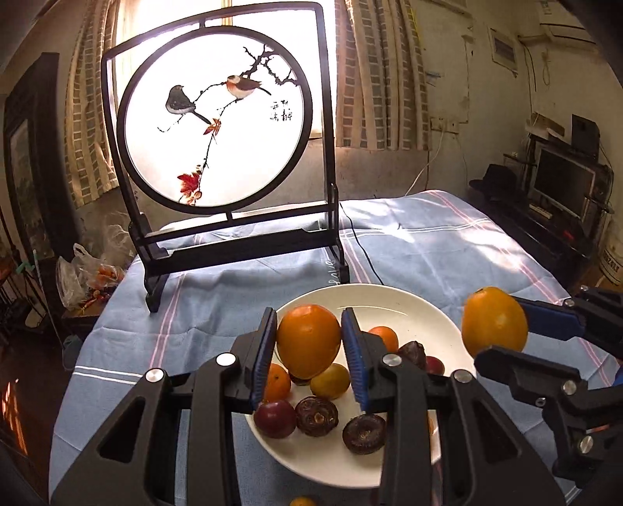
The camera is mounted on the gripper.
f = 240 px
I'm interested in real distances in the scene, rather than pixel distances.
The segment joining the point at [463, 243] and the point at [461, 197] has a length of 900 mm.
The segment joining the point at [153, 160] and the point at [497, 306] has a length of 407 mm.
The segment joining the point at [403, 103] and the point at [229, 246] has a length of 851 mm.
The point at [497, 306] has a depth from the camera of 81 mm.
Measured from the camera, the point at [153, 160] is 280 mm away.
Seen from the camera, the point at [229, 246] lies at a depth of 394 mm.
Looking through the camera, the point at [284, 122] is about 315 mm away.
